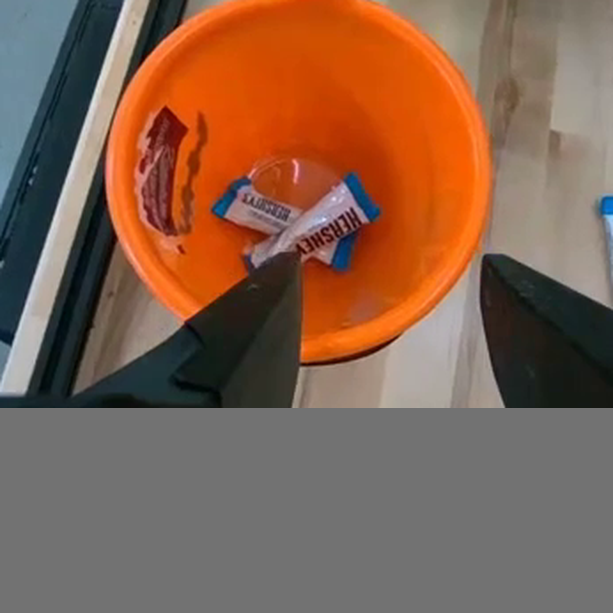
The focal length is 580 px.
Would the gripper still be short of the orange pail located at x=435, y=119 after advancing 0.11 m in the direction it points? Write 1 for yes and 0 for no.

1

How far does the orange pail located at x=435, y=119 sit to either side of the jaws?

Approximately 0.035 m to the right.

